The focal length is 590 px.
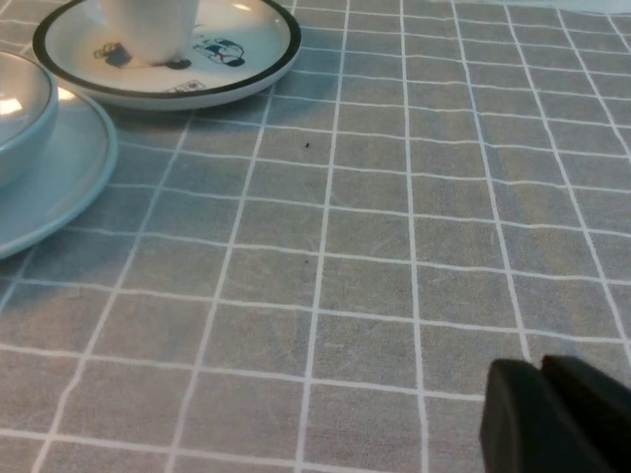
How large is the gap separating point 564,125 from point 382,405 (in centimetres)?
26.8

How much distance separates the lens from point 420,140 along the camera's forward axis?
1.305 feet

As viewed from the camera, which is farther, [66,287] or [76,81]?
[76,81]

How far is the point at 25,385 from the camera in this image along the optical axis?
0.249m

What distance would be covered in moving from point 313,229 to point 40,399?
15.6cm

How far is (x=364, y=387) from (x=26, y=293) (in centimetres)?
16.5

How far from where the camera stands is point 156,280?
0.295 m

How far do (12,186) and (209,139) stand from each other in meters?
0.118

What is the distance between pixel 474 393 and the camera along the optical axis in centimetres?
25.7

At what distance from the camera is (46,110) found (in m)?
0.306

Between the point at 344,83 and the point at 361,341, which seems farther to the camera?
the point at 344,83

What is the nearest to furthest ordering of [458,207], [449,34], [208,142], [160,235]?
[160,235] → [458,207] → [208,142] → [449,34]

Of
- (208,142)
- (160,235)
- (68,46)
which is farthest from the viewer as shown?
(68,46)

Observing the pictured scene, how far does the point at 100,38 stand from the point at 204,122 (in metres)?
0.131

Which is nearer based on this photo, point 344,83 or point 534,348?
point 534,348

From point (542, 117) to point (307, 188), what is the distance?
0.189 metres

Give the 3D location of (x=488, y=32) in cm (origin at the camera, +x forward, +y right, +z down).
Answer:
(52.3, 15.1, -17.8)

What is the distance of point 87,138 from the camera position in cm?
35.0

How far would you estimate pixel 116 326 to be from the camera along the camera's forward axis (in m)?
0.274

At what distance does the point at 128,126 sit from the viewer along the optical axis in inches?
15.43

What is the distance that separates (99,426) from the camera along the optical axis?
0.779ft

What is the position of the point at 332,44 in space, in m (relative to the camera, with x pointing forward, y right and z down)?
(0.494, 0.014, -0.158)

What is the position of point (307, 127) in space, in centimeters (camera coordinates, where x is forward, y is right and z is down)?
(40.4, -0.6, -7.4)
